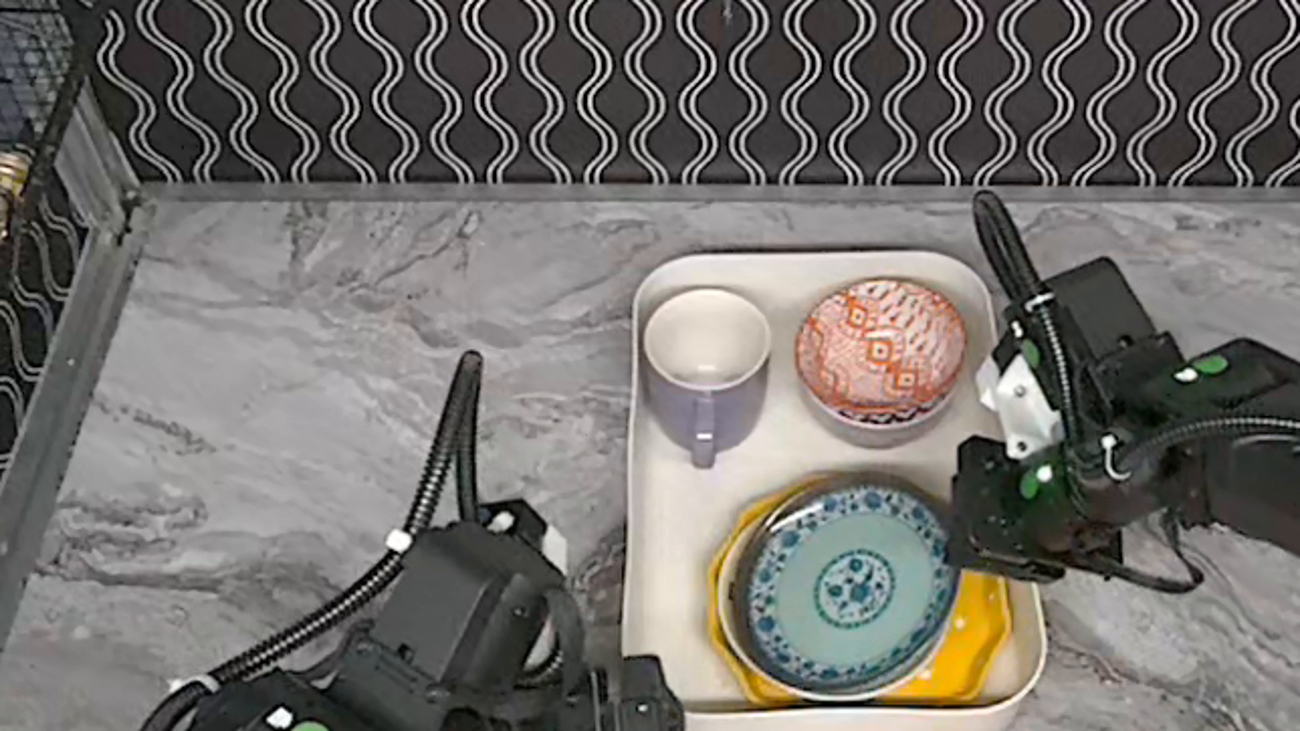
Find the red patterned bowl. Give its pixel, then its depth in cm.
(885, 360), 107.3 cm
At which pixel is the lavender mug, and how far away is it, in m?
(707, 358), 1.076 m
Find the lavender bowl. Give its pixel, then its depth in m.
(862, 398), 1.061 m
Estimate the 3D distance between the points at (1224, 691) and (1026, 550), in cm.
22.9
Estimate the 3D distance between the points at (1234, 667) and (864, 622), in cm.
24.7
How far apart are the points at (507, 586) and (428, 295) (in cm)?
58.7
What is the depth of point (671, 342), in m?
1.04
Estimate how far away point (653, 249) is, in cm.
119.5
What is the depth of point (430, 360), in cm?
112.9
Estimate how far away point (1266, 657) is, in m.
0.98
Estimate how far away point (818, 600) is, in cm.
94.5
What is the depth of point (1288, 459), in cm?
62.0
